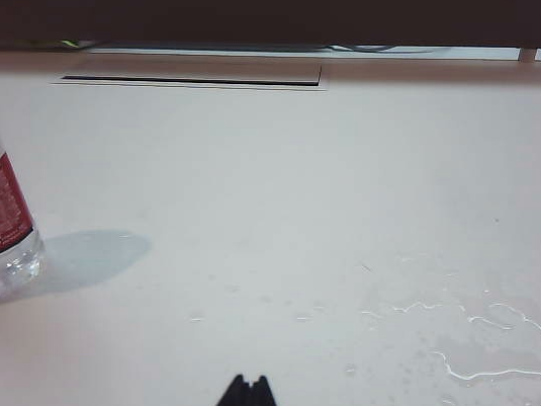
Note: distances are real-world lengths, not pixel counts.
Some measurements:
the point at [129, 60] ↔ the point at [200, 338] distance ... 24 inches
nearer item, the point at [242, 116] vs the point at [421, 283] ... the point at [421, 283]
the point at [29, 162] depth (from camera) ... 19 inches
